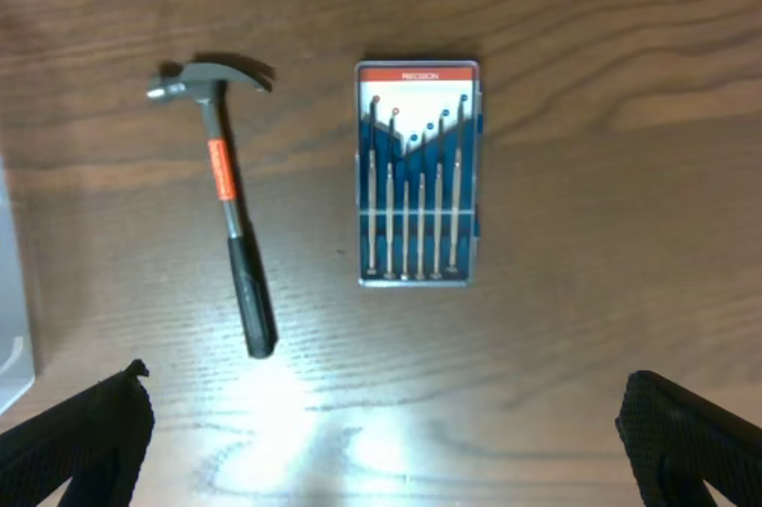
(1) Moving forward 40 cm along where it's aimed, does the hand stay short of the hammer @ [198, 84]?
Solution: nope
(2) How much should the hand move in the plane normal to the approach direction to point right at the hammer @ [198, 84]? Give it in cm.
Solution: left by 10.4 cm, up by 3.2 cm
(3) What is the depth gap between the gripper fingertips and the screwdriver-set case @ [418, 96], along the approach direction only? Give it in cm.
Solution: 22.0 cm
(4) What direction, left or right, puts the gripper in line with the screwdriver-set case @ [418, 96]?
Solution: right
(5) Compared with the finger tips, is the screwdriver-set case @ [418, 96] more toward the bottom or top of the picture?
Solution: top
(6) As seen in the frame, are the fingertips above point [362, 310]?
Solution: nope
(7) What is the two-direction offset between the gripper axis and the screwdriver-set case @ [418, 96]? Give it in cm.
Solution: right by 2.0 cm, up by 2.4 cm
